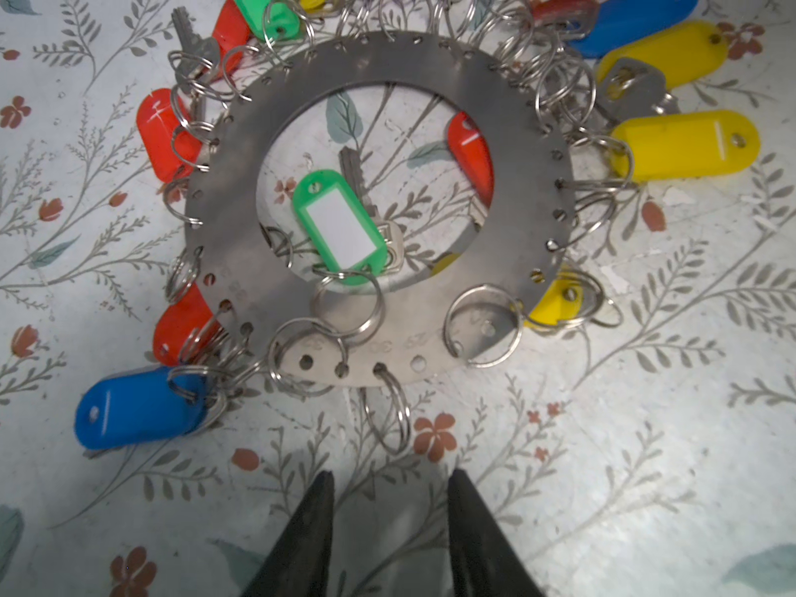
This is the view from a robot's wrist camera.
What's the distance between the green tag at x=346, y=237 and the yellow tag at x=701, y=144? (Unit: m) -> 0.126
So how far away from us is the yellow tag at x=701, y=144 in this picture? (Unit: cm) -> 11.4
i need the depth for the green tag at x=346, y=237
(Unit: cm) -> 12.2
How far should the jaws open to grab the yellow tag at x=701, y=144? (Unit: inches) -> 0.8
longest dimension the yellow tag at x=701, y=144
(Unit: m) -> 0.043
